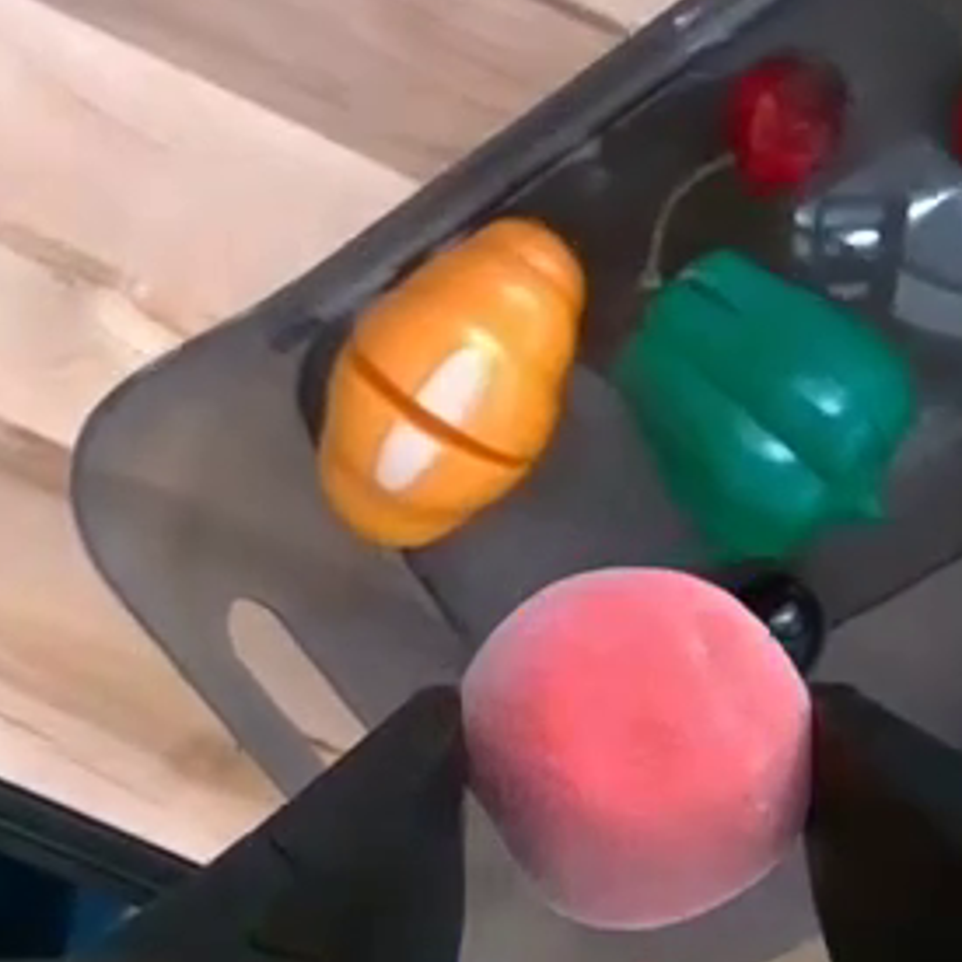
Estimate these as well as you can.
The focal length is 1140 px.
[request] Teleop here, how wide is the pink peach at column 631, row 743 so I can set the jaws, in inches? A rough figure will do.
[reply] Around 1 in, I'd say.
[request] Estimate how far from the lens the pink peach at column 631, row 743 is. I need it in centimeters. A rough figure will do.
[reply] Looks like 9 cm.
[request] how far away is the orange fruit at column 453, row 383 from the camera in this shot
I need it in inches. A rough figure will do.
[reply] Its depth is about 8 in.
